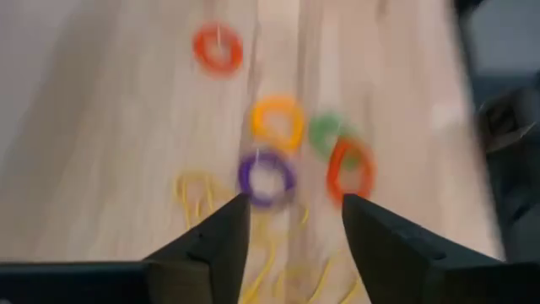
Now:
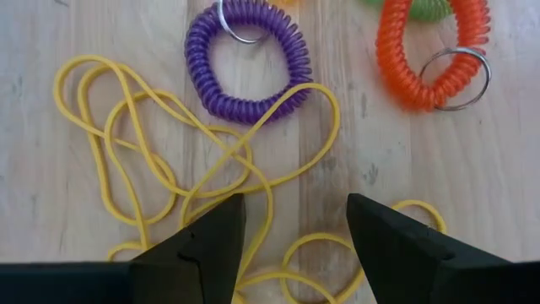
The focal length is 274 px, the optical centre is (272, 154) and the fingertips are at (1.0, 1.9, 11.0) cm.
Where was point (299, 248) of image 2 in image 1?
[287, 275]
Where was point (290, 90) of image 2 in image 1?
[286, 193]
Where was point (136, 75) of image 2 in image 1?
[214, 181]
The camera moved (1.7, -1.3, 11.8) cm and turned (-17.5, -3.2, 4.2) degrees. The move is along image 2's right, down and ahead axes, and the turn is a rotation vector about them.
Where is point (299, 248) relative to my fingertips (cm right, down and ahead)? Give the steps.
Same point in image 1: (287, 275)
Lens distortion: small
Corrected for the turn = (287, 275) rotated by (17.5, 3.2, -4.2) degrees = (306, 183)
Shift in y = 183 - 248 = -65 px
Pixels from centre = 183 - 154 = 29 px
Depth = (focal length * move down - pixels from centre * move ahead) / shift = (274 * (-1.3) - 29 * 11.8) / (-65) = (-356.2 - 342.2) / (-65) = -698.4 / (-65) = 10.7 cm
Right of the camera = (x - centre x) * depth / focal length = (299 - 272) * 10.7 / 274 = 1.1 cm
Down from the camera = (y - centre y) * depth / focal length = (248 - 154) * 10.7 / 274 = 3.7 cm
From the fingertips = (right, down, depth) - fingertips = (1.1, 3.7, 10.7) - (1.0, 1.9, 11.0) = (0.1, 1.8, -0.3) cm
Between the fingers? maybe
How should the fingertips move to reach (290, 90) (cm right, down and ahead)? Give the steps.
Same point in image 1: (286, 193)
Lens distortion: small, but there's too little parallax to triangulate reliably
Depth ~ 10.3 cm
Right of the camera = (x - centre x) * depth / focal length = (290 - 272) * 10.3 / 274 = 0.7 cm
Down from the camera = (y - centre y) * depth / focal length = (90 - 154) * 10.3 / 274 = -2.4 cm
From the fingertips = (right, down, depth) - fingertips = (0.7, -2.4, 10.3) - (1.0, 1.9, 11.0) = (-0.3, -4.3, -0.7) cm
Between the fingers? no
